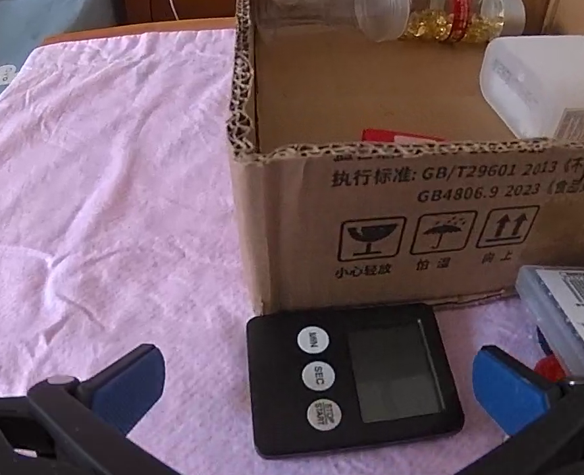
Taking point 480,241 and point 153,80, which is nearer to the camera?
point 480,241

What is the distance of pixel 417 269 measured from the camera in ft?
0.538

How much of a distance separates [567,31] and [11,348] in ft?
1.358

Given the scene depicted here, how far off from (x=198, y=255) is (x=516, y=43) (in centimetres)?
19.1

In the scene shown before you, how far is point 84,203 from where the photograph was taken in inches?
8.75

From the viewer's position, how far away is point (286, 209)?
0.447 feet

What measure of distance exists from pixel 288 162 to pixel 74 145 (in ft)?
0.588

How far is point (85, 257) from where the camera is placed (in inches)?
7.85

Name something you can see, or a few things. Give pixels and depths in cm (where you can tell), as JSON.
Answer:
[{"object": "clear bottle", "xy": [332, 1]}, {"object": "black digital timer", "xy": [355, 378], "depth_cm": 15.7}, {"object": "cardboard box", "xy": [457, 212], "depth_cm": 14.5}, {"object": "white container", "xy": [565, 87], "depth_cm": 20.4}, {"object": "capsule bottle", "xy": [457, 14], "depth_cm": 29.6}]

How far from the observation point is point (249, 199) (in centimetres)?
13.4

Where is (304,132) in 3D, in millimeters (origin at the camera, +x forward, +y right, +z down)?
(240, 6, -52)

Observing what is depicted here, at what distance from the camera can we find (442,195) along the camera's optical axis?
0.139 m

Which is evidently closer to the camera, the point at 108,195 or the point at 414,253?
the point at 414,253

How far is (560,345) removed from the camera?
13.7 cm

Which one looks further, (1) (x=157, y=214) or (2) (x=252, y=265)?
(1) (x=157, y=214)

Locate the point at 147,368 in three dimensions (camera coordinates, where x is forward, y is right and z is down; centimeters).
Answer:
(12.5, -3.9, 3.5)

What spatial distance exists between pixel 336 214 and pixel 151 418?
9.2 centimetres

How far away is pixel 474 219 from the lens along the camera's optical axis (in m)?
0.148
